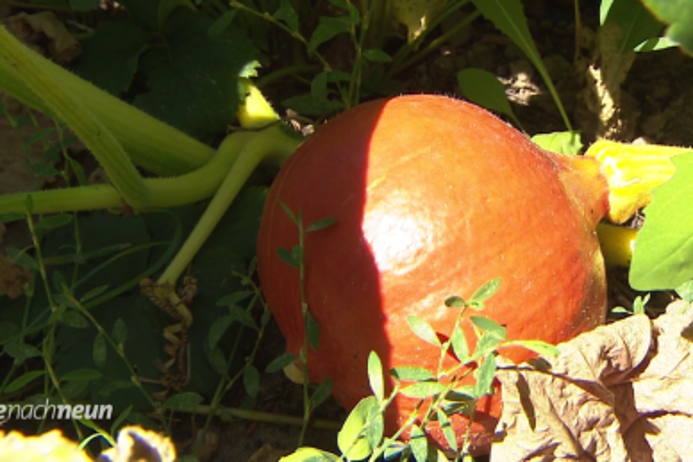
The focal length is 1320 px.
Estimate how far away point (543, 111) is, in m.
0.819
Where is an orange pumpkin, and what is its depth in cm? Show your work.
Location: (429, 241)
Endpoints: (258, 259), (604, 213)
Span in the image = √((604 − 258)² + (259 − 213)²) = 349 px
Actual span ≈ 16.3 cm
Depth = focal length × actual span / span in the image = 1320 × 16.3 / 349 = 61.7 cm
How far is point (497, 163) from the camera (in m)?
0.629
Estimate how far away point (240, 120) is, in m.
0.748
